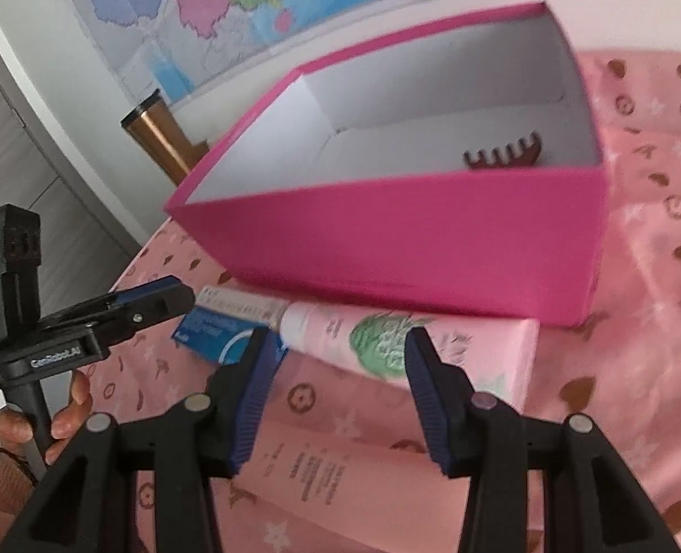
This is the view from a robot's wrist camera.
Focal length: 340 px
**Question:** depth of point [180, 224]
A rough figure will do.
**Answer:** 260 mm

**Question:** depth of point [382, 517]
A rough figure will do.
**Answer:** 126 mm

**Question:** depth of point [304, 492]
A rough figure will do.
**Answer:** 141 mm

